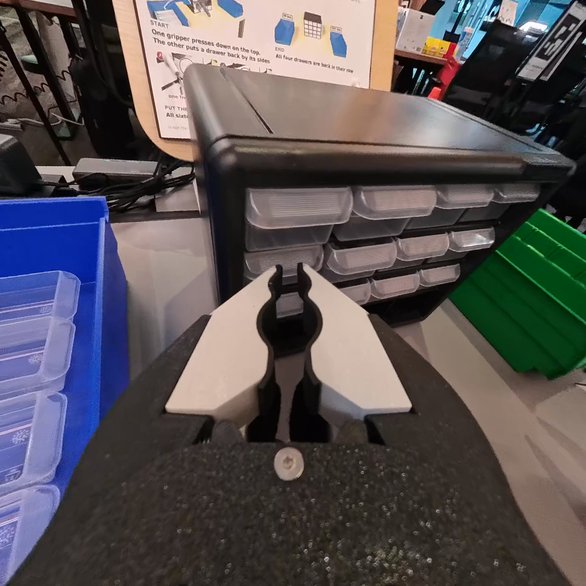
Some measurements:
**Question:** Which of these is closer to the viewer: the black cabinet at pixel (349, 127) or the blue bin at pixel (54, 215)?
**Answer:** The black cabinet, I think.

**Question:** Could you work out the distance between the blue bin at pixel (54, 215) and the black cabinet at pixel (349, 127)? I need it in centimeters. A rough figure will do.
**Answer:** Straight line: 28 centimeters.

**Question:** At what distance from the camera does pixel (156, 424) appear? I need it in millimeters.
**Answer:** The depth is 60 millimeters.

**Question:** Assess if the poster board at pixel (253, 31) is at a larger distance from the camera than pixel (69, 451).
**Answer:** yes

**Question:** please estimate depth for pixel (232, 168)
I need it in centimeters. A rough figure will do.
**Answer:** Roughly 10 centimeters from the viewpoint.

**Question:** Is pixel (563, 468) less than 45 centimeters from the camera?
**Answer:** yes

